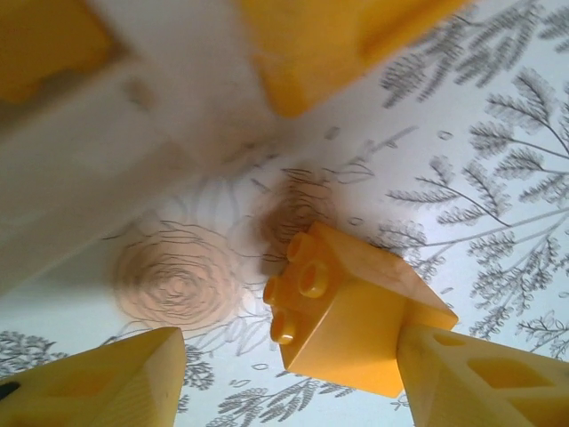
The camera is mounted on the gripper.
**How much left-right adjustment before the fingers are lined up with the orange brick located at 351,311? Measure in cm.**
About 1.4 centimetres to the right.

